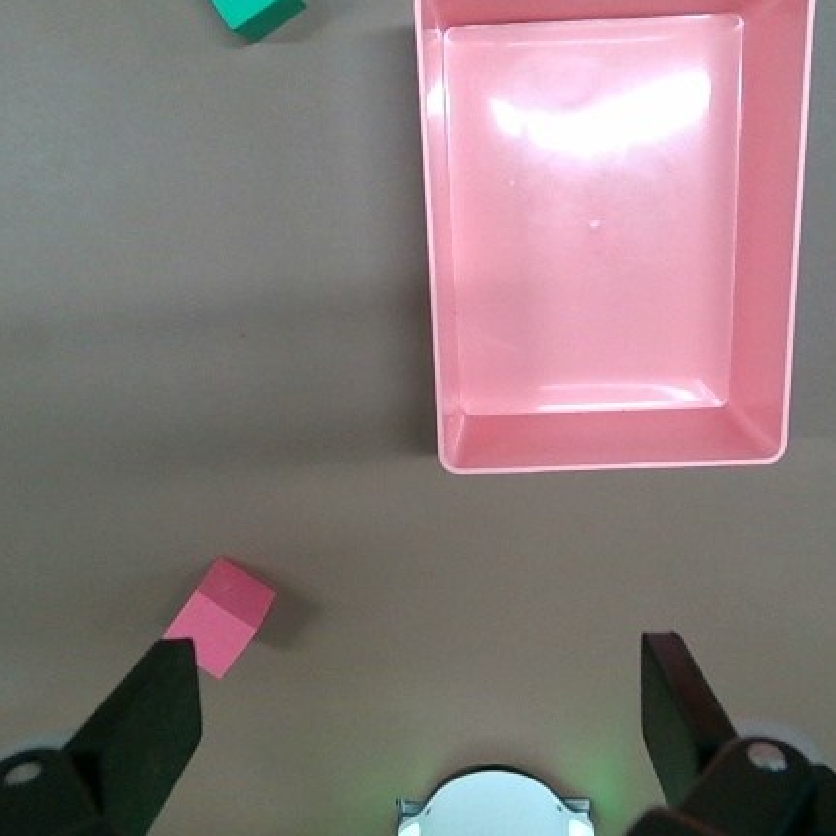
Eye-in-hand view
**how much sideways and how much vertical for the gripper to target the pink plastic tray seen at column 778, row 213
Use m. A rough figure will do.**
0.22 metres right; 0.13 metres up

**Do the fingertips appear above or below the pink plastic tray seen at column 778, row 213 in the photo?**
below

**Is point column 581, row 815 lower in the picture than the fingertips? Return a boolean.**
true

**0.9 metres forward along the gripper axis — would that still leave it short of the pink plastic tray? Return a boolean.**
false

